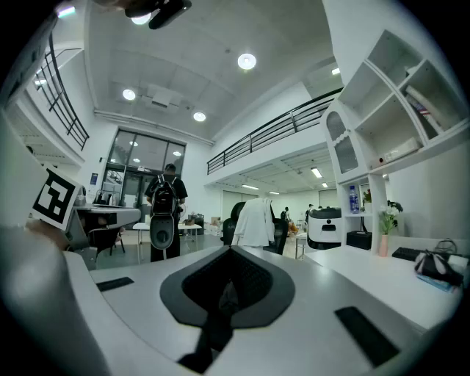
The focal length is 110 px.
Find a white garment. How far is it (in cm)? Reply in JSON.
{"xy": [255, 226], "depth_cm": 74.8}
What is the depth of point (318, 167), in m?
3.426
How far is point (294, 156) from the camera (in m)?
3.066
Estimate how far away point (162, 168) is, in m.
4.266
